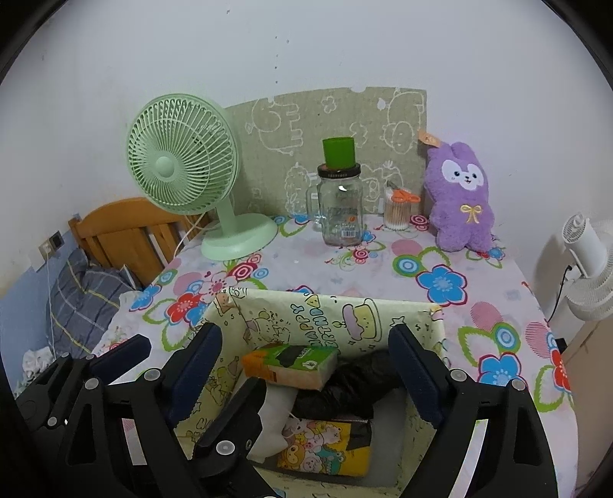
Checking: how far is pixel (384, 176) from my camera right now (millimeters)? Return JSON.
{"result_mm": 463}
Checking: how far is pixel (315, 104) from my camera right now (millimeters)? Return JSON.
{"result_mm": 399}
Checking: how far is pixel (413, 289) from my camera right now (millimeters)? Return JSON.
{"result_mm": 309}
